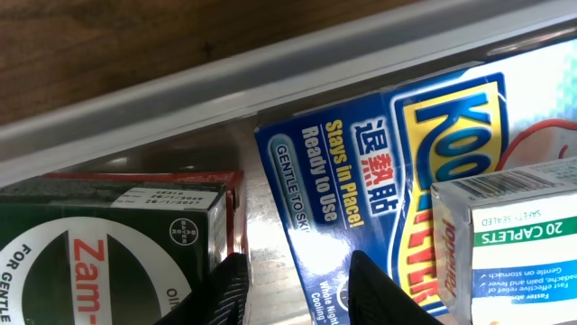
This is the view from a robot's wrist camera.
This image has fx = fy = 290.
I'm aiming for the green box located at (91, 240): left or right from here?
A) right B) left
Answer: B)
